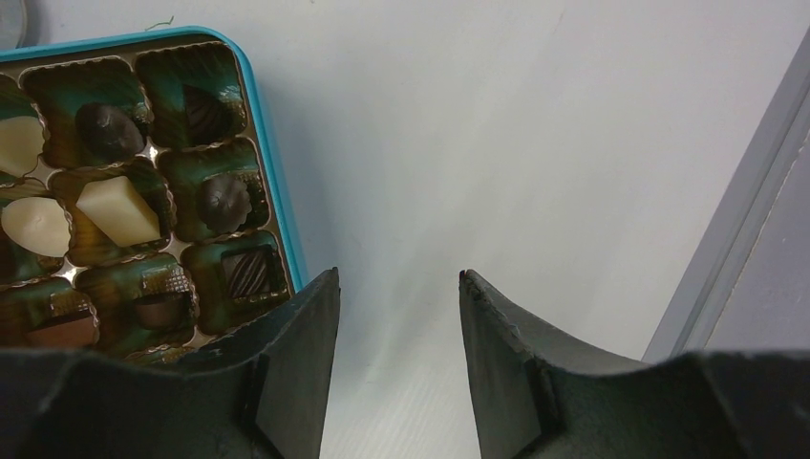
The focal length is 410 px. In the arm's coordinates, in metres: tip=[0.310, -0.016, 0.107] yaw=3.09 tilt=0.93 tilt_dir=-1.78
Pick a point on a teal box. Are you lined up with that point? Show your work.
Teal box: at (286, 219)
Where the gripper would land, going straight down: (365, 263)
Error right in the picture ~ -0.042 m
Error up in the picture ~ 0.023 m
Picture right, in the arm's axes = (cos(yaw), sin(yaw)) = (cos(3.09), sin(3.09)) = (-0.999, 0.052)
Picture up, in the arm's axes = (-sin(yaw), cos(yaw)) = (-0.052, -0.999)
Move = error right * picture right + error up * picture up = -0.042 * (-0.999, 0.052) + 0.023 * (-0.052, -0.999) = (0.041, -0.025) m
New position = tip + move = (0.310, -0.016) + (0.041, -0.025) = (0.351, -0.041) m
Distance to move = sqrt(0.041**2 + (-0.025)**2) = 0.048 m
Lined up (within 0.02 m)? 0.048 >= 0.02, so no
